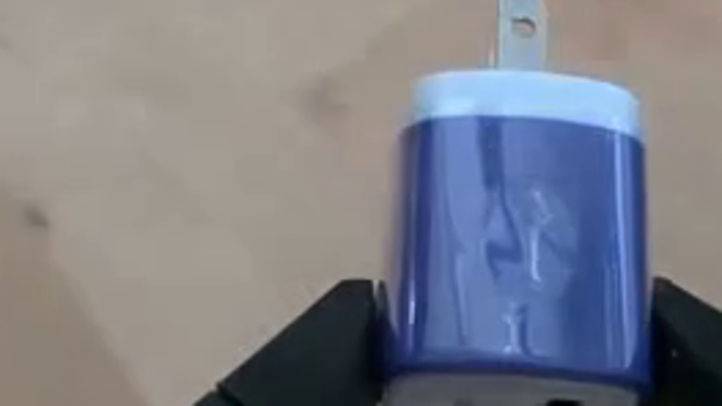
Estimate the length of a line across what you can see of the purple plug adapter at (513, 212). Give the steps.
Real span ~ 2.6 cm
Edges: (396, 212), (646, 212)
Span in pixels = 646 - 396 = 250 px
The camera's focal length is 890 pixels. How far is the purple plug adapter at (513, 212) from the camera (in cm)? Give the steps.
Depth = focal length * real span / span in pixels = 890 * 2.6 / 250 = 9.3 cm
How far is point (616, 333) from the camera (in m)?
0.086
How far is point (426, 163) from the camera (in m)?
0.093
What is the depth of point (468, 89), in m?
0.096
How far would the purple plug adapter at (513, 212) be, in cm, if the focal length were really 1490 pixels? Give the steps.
Depth = focal length * real span / span in pixels = 1490 * 2.6 / 250 = 15.5 cm
